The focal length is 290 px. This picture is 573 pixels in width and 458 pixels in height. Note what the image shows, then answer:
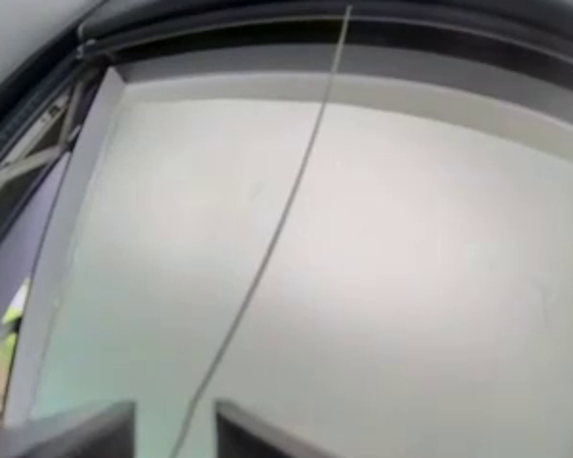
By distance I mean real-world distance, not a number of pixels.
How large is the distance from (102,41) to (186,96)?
0.158m

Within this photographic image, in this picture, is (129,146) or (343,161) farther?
(129,146)

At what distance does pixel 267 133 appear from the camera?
0.377 metres

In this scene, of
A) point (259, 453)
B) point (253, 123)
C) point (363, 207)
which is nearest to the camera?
point (259, 453)

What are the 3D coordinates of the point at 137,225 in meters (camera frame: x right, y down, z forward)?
(-0.209, -0.010, 0.375)

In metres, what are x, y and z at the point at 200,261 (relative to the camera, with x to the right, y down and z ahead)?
(-0.104, 0.040, 0.346)

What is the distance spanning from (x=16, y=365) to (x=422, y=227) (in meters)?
0.613

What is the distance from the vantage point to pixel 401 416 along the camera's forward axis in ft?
0.898

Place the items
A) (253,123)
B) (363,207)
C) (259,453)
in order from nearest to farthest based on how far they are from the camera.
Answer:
(259,453)
(363,207)
(253,123)

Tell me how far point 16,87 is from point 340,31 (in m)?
0.444

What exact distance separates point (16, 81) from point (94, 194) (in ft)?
0.740

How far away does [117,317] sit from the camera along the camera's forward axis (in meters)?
0.341

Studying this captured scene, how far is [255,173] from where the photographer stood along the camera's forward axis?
36.6 cm

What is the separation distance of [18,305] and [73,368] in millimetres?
154

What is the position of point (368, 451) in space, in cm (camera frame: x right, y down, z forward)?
(10.3, 22.1, 26.6)

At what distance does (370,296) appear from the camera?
0.311 meters

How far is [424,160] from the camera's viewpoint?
34.1 centimetres

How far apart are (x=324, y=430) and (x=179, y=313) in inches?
8.49

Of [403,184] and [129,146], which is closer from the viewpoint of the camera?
[403,184]

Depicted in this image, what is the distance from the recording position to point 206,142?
39.1 centimetres

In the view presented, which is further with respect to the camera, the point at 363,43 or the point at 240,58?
the point at 240,58

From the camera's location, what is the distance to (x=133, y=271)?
356mm

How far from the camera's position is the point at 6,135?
26.2 centimetres
